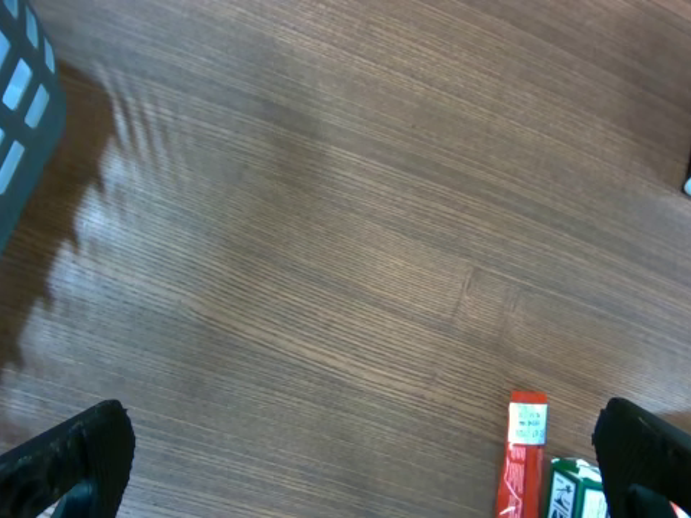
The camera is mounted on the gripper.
Where along the depth axis is point (652, 69), counting from the camera?
(A) 358 millimeters (B) 591 millimeters
(A) 358 millimeters
How far does point (569, 62) lie from the point of view of this shot?
(A) 691 millimeters (B) 490 millimeters (C) 246 millimeters (D) 347 millimeters
(D) 347 millimeters
If you measured straight from point (390, 20) to point (569, 62) with a ruler, what would you get?
(A) 141 millimeters (B) 70 millimeters
(A) 141 millimeters
For this image, determine the depth of point (390, 20).
(A) 174 millimeters (B) 632 millimeters (C) 1205 millimeters (D) 331 millimeters
(D) 331 millimeters
I'd like the distance from the camera to point (117, 274).
(A) 284 millimeters (B) 505 millimeters
(A) 284 millimeters
At what distance from the camera does point (85, 298) appear?
(A) 583 millimeters (B) 280 millimeters (C) 135 millimeters (D) 1214 millimeters
(B) 280 millimeters
How far is point (360, 112) from where the picture was taken?
(A) 195 millimeters (B) 319 millimeters
(B) 319 millimeters
Distance, point (652, 69) to point (514, 409)?
(A) 157 millimeters (B) 288 millimeters
(B) 288 millimeters
